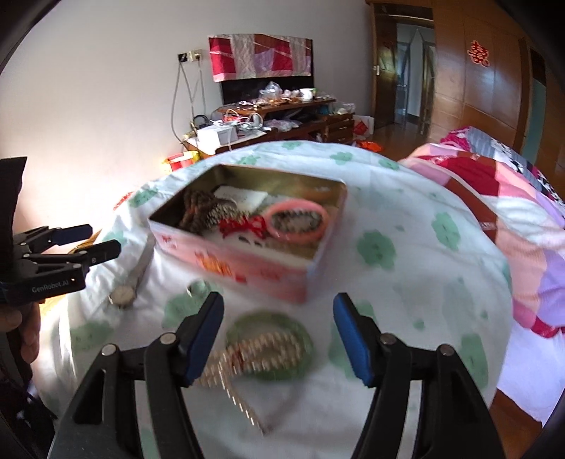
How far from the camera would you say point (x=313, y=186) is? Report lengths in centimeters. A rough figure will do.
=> 27 centimeters
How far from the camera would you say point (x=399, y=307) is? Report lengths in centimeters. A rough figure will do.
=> 17 centimeters
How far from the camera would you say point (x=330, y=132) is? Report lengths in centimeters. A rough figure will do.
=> 164 centimeters
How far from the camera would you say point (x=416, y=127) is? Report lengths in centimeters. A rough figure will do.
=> 315 centimeters
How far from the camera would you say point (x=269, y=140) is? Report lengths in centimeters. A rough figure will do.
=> 128 centimeters
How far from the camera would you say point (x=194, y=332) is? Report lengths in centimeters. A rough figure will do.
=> 8 centimeters
